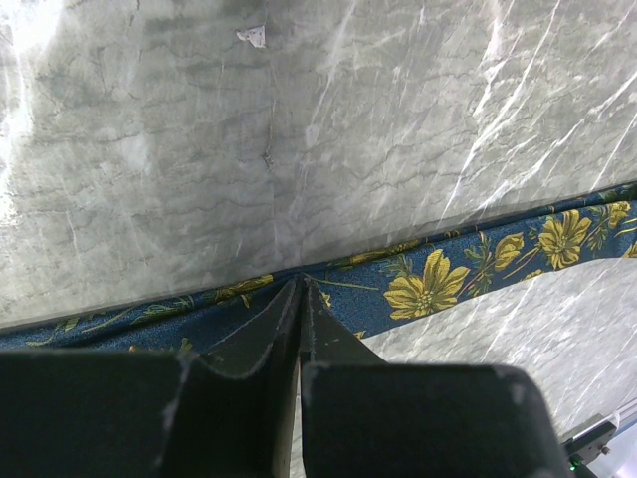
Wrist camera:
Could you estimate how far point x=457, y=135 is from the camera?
158 mm
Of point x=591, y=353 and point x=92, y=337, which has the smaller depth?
Point x=92, y=337
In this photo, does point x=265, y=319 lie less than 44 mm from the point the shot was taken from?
No
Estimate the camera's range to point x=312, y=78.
121 mm
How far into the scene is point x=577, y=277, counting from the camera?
266 mm
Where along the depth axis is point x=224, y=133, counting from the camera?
117 mm
